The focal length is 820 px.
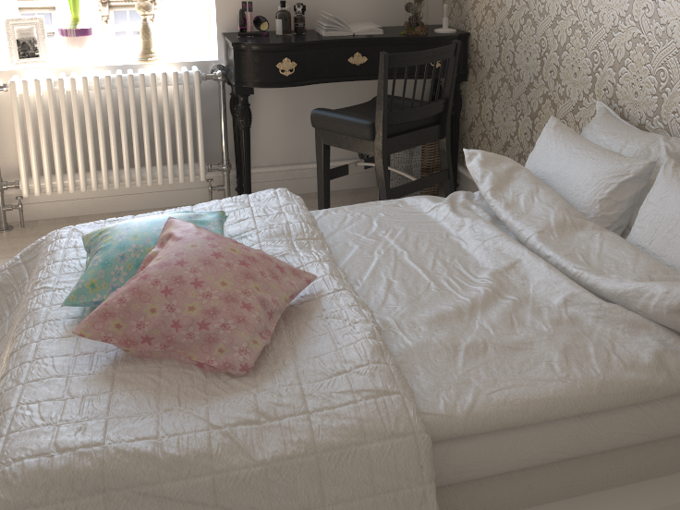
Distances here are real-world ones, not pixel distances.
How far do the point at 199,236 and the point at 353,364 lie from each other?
0.45m

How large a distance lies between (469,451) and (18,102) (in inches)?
109

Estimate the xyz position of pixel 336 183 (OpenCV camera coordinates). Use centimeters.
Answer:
(-2, -36, 414)

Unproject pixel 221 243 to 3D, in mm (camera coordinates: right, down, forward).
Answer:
(-244, -26, 1708)

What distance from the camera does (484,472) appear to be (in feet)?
4.98

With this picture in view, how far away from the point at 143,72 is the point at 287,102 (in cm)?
71

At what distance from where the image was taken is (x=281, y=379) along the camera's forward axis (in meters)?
1.50

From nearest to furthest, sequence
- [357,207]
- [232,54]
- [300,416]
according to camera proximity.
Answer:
[300,416] → [357,207] → [232,54]

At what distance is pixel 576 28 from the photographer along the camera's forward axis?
2.78 metres

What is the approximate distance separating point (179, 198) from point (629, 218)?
2.36 m

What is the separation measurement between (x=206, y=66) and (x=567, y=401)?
108 inches

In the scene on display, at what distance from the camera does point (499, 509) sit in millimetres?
1531

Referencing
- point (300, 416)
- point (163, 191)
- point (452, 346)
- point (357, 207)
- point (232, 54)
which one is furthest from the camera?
point (163, 191)

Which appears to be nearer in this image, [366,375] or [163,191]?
[366,375]

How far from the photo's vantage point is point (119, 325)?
5.26 ft

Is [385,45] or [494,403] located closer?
[494,403]

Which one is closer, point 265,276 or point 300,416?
point 300,416

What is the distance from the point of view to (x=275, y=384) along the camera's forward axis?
58.6 inches

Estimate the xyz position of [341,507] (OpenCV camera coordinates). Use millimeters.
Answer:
(4, 391, 1351)

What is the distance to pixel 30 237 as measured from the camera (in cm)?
362

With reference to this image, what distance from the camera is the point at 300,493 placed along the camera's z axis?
1.34m

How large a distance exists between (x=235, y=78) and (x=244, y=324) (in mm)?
2128

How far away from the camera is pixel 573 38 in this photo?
281 centimetres
